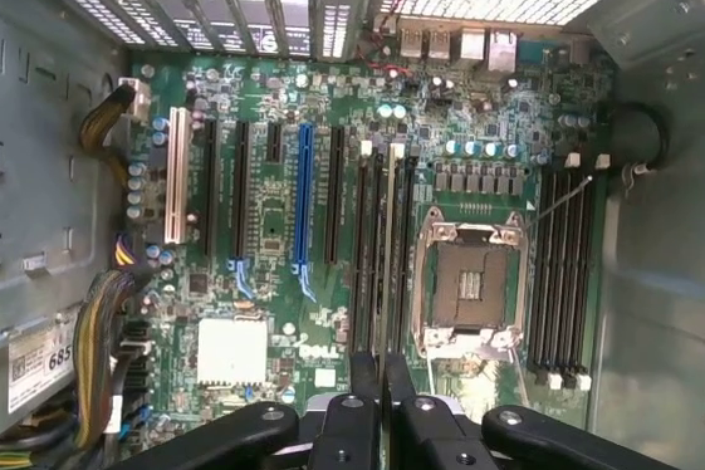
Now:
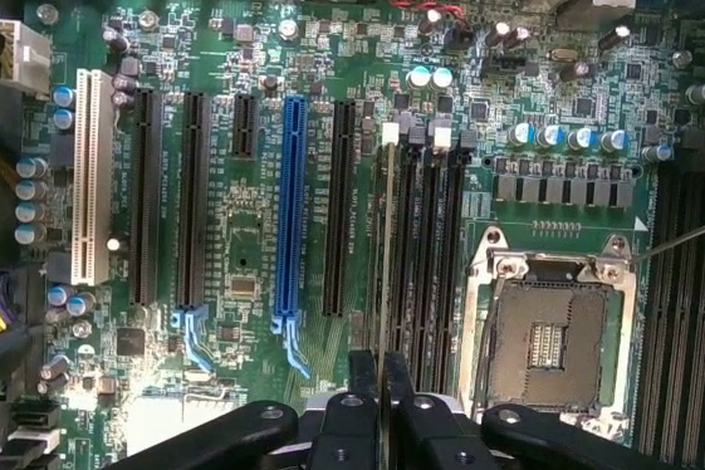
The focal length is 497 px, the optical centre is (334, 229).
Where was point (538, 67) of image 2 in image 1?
[462, 104]
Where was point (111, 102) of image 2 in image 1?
[189, 127]
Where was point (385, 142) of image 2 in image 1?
[363, 152]
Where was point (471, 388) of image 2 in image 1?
[421, 312]
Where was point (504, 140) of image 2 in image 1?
[441, 151]
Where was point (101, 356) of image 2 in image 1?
[178, 292]
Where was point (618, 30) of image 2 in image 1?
[510, 82]
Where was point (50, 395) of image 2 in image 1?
[145, 318]
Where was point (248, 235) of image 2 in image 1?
[275, 213]
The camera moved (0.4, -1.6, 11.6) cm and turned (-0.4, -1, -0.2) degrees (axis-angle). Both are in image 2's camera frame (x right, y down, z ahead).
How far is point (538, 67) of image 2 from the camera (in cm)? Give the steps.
In image 1: (462, 104)
Lens distortion: small
Without the rotation = (462, 104) rotated by (0.4, 1, 0.2) degrees = (472, 100)
Disparity in x = 472 − 538 = -66 px
Pixels from centre = 472 − 334 = 138 px
Depth = (focal length × move right − pixels from centre × move ahead) ÷ disparity = (497 × 0.4 − 138 × 11.6) ÷ (-66) = (198.8 − 1600.8) ÷ (-66) = -1402 ÷ (-66) = 21.2 cm
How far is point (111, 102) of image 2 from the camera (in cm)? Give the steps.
In image 1: (189, 127)
Lens distortion: small
Without the rotation = (189, 127) rotated by (0.4, 1, 0.2) degrees = (199, 123)
Disparity in x = 199 − 111 = 88 px
Pixels from centre = 199 − 334 = -135 px
Depth = (focal length × move right − pixels from centre × move ahead) ÷ disparity = (497 × 0.4 − (-135) × 11.6) ÷ 88 = (198.8 − (-1566)) ÷ 88 = 1764.8 ÷ 88 = 20.1 cm
